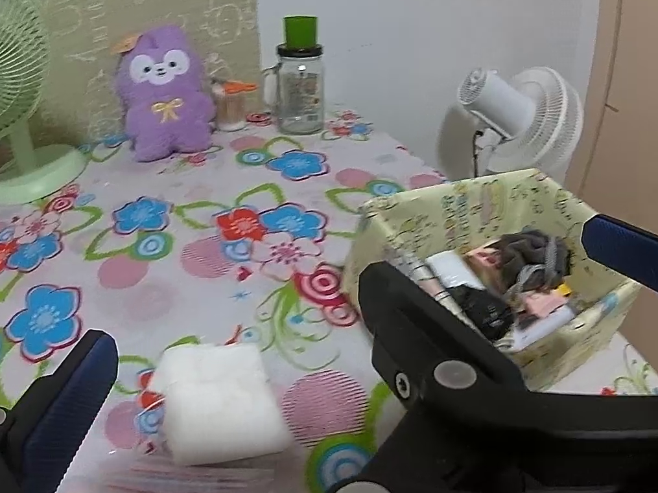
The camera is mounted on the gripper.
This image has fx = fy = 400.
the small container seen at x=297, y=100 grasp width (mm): 93
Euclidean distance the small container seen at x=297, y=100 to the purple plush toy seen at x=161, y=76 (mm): 212
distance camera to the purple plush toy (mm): 549
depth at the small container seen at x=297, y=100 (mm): 599
